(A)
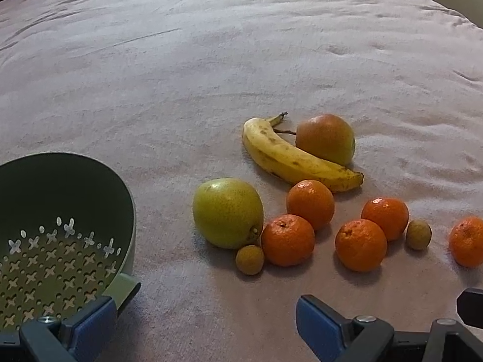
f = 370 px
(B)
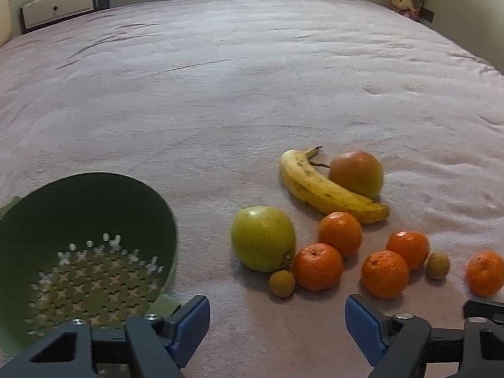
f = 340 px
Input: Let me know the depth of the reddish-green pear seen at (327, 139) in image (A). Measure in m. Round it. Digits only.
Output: 0.36
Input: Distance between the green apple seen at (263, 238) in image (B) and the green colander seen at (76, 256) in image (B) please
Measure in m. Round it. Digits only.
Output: 0.21
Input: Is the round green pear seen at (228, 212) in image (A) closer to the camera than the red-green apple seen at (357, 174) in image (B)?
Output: Yes.
